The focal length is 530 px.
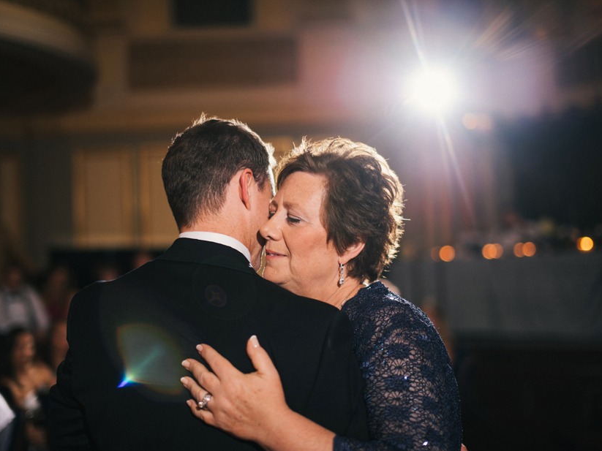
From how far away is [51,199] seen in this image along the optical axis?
27.1 ft

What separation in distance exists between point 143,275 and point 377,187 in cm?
71

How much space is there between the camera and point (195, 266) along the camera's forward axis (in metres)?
1.19

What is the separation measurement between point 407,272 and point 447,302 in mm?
629

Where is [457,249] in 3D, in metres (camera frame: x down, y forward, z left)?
(0.29, 6.56, -1.91)

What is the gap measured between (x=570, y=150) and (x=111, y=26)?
7255 millimetres

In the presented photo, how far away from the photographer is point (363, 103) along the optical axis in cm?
840

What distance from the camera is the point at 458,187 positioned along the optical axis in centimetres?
897

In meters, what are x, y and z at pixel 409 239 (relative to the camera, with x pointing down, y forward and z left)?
(0.23, 8.94, -1.80)

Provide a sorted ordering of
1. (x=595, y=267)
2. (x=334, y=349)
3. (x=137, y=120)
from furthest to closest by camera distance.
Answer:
1. (x=137, y=120)
2. (x=595, y=267)
3. (x=334, y=349)

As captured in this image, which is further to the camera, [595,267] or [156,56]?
[156,56]

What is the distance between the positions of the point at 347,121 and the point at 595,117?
3.56 metres

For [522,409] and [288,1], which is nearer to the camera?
[522,409]

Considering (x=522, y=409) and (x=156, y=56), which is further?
(x=156, y=56)

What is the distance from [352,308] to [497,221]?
799 centimetres

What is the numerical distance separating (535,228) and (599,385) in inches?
88.1

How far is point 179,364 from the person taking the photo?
1.13 meters

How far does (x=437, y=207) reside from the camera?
895 centimetres

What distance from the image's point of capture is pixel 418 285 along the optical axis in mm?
6016

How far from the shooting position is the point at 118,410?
112 cm

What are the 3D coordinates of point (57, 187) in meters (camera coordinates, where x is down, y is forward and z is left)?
(-0.60, 8.33, 3.83)

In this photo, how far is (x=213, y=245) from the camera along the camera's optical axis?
122 centimetres

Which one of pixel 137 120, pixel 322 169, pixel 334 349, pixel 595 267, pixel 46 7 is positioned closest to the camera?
pixel 334 349
